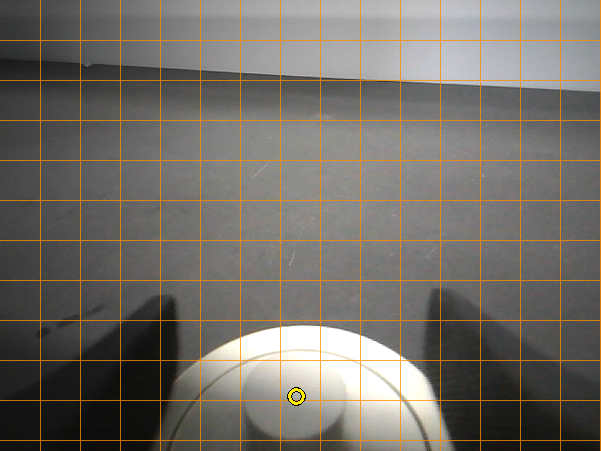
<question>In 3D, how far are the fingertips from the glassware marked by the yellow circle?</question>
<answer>Approx. 2.7 cm.</answer>
